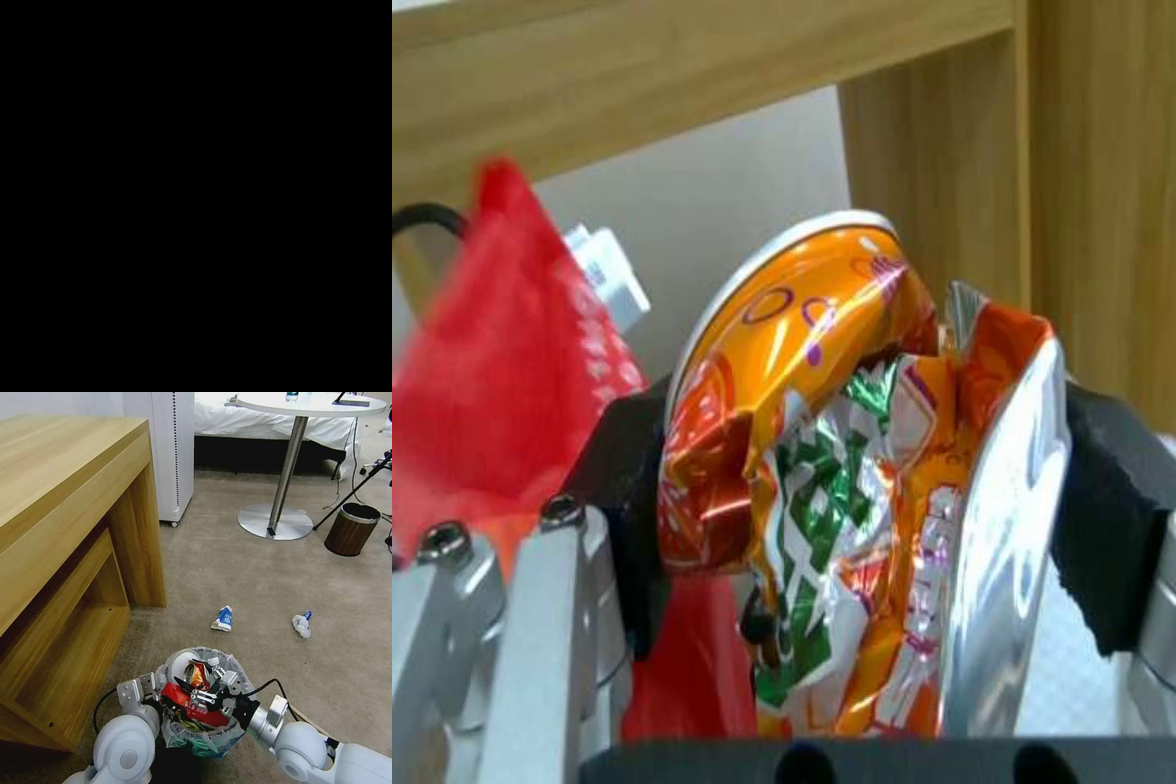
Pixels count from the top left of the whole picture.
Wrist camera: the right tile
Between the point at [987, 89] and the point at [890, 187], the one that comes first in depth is the point at [987, 89].
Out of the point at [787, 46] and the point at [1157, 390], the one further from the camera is the point at [1157, 390].
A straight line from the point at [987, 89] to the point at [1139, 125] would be 6.1 inches long.
